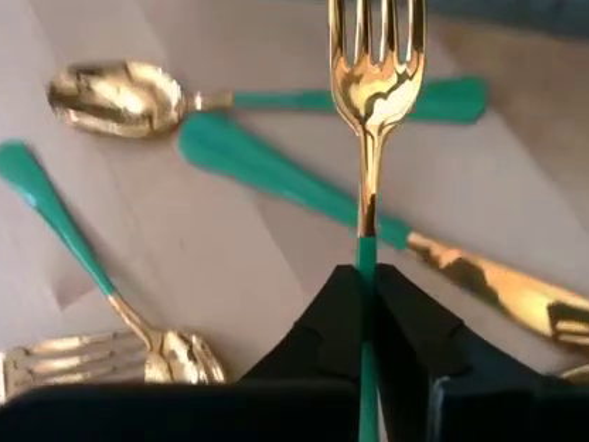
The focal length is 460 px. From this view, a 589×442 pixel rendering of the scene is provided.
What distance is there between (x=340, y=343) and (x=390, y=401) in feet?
0.093

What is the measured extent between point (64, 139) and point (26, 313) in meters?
0.079

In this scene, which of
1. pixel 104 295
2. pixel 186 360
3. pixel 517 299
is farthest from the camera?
pixel 104 295

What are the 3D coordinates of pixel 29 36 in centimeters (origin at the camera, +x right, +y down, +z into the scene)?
(-13.2, -9.2, 23.2)

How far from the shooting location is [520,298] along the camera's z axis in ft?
0.472

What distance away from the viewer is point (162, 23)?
20.8cm

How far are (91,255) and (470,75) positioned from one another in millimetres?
169

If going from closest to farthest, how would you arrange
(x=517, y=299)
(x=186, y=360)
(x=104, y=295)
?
(x=517, y=299), (x=186, y=360), (x=104, y=295)

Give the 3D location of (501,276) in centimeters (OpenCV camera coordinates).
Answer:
(6.8, 1.8, 14.6)

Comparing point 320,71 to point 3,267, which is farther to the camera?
point 3,267

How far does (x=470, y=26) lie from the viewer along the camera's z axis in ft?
0.537

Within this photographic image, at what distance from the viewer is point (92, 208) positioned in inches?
8.03

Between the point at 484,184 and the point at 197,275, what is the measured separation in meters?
0.114

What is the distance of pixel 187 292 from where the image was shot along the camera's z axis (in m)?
0.184

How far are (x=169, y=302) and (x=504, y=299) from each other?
0.125 meters

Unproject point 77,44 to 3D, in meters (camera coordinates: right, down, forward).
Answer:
(-0.103, -0.084, 0.222)

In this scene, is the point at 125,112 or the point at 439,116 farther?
the point at 125,112

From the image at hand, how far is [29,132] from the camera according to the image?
22.2 cm

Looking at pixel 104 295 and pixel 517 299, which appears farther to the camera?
pixel 104 295

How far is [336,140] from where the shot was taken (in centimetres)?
17.4

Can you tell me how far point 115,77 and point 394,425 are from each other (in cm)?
17.4

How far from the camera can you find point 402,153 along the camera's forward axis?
0.542ft

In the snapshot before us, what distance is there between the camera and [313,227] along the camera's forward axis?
0.564 feet
